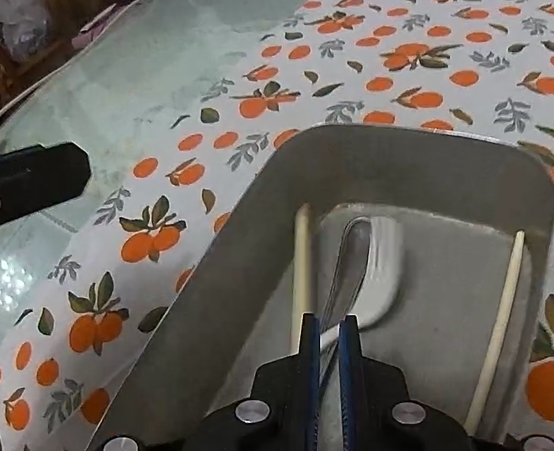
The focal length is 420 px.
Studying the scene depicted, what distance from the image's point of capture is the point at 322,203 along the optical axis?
216mm

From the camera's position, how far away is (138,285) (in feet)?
0.808

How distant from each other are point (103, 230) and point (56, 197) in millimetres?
182

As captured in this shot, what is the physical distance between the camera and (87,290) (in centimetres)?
26.2

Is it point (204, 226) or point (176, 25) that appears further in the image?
point (176, 25)

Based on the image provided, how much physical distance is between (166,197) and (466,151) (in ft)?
0.674

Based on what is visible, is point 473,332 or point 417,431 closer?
point 417,431

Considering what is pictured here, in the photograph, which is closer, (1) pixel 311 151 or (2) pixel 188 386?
(2) pixel 188 386

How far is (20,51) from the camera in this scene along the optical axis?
4.622 ft

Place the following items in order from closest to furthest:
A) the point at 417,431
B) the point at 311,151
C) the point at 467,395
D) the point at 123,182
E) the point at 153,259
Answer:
the point at 417,431 → the point at 467,395 → the point at 311,151 → the point at 153,259 → the point at 123,182

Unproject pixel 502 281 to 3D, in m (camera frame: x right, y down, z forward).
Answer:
(0.098, 0.025, 0.164)

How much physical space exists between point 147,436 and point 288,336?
0.078 metres

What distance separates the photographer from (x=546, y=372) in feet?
0.444

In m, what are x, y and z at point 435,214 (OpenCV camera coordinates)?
(0.077, -0.005, 0.196)

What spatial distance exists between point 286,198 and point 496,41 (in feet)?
0.765

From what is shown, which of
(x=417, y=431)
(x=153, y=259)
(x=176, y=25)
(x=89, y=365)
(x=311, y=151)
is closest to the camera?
(x=417, y=431)

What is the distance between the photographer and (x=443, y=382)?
14.9 cm

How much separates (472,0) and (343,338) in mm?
384

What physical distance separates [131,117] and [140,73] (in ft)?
0.370

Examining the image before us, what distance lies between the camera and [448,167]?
0.559 ft

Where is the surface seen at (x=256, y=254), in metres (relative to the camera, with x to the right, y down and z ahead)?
(-0.009, 0.013, 0.191)

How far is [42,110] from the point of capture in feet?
1.906

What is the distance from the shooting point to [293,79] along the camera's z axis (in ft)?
1.107
